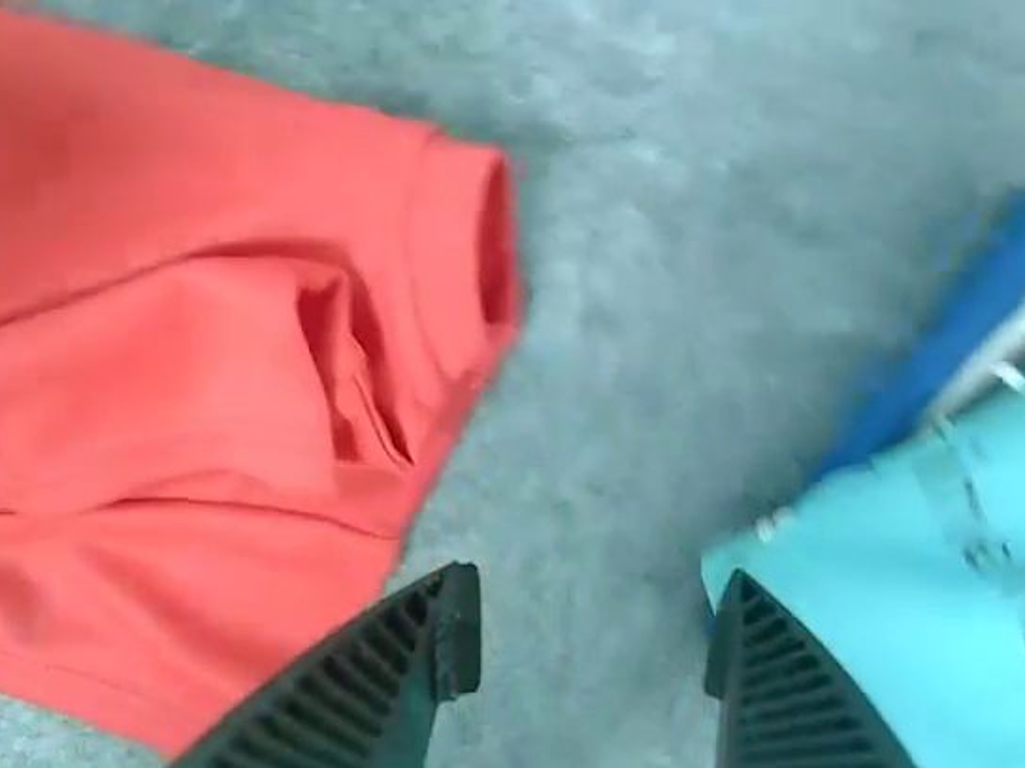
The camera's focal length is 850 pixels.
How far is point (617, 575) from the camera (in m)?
0.268
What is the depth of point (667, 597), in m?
0.272
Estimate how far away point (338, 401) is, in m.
0.226
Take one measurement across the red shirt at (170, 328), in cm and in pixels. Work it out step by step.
Real size ≈ 18.9 cm
Edges: (62, 710), (242, 78)
Size in pixels = √((242 - 62)² + (710 - 78)²) = 657 px
